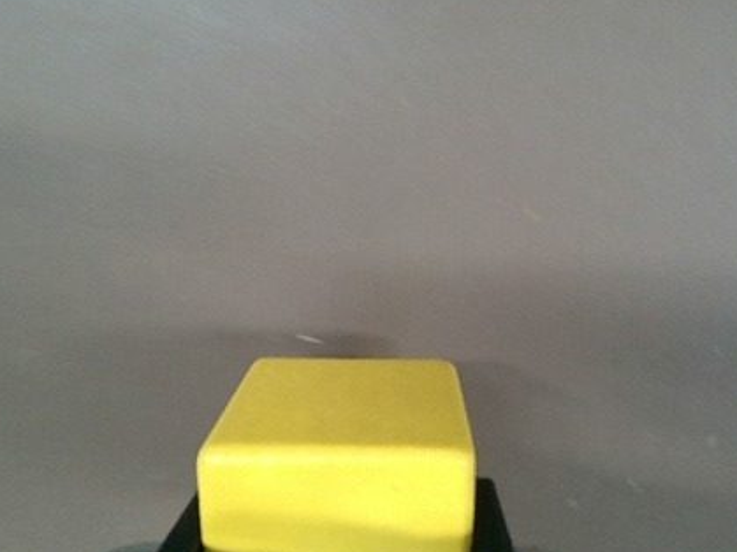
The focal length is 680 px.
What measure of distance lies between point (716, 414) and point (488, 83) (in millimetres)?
115

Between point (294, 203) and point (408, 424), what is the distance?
0.266 ft

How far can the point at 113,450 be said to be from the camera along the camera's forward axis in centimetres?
21.0

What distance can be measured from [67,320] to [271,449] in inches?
4.25

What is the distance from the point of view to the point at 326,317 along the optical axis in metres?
0.20

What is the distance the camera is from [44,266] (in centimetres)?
20.1

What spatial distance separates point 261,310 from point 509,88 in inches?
3.64

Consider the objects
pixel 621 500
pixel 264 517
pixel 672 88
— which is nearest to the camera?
pixel 264 517

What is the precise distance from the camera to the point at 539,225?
7.32 inches

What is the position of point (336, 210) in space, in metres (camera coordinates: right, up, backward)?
(-0.009, 0.018, -0.190)

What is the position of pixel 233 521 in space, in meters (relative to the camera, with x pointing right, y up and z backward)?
(-0.024, -0.044, -0.124)

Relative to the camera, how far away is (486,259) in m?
0.19

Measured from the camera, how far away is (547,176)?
18.3 centimetres

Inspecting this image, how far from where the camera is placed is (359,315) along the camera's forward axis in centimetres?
19.5

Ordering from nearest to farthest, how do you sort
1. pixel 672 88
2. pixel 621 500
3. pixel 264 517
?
1. pixel 264 517
2. pixel 672 88
3. pixel 621 500

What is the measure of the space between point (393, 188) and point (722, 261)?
0.09 metres

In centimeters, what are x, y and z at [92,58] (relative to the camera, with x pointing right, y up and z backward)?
(-7.5, 5.9, -18.8)

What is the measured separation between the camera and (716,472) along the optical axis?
0.640ft

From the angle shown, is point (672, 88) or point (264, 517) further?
point (672, 88)

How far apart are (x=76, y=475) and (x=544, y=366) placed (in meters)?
0.15

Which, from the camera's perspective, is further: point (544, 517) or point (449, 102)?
point (544, 517)

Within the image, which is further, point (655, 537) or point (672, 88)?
point (655, 537)

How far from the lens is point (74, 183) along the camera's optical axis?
0.20m
